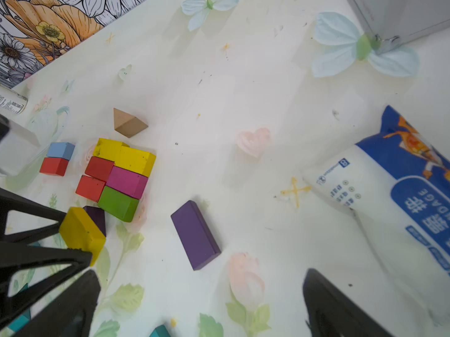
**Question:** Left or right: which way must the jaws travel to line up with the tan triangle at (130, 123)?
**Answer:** Left.

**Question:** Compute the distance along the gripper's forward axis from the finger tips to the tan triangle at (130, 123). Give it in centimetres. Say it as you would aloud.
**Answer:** Twenty-three centimetres.

